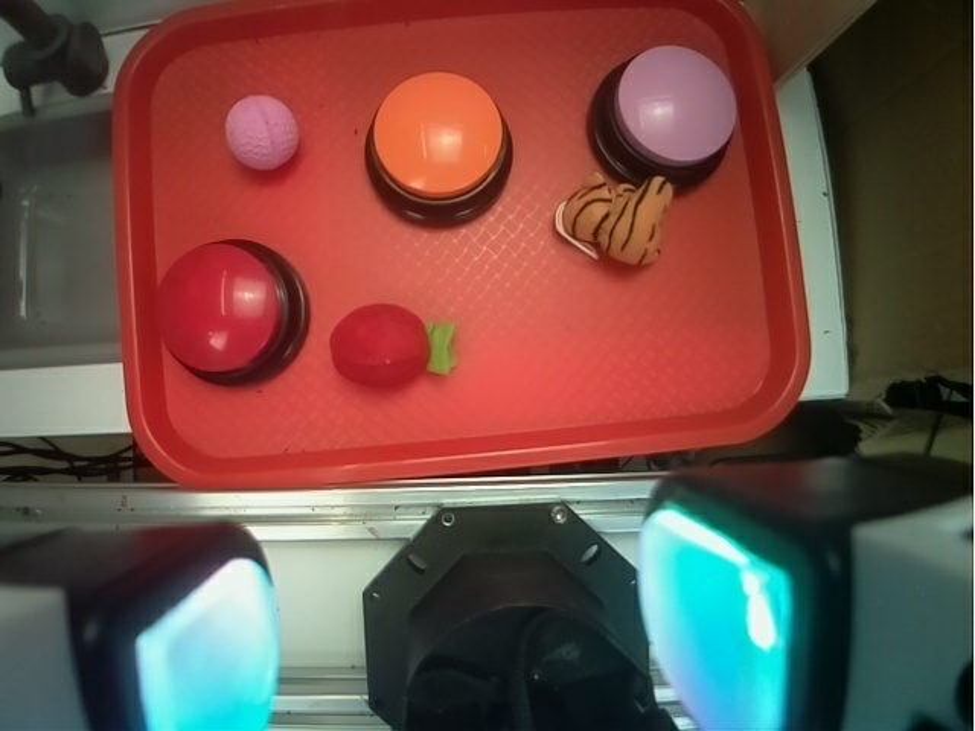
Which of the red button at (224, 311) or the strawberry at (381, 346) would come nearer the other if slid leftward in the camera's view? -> The strawberry.
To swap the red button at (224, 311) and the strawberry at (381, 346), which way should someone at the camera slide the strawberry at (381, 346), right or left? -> Left.
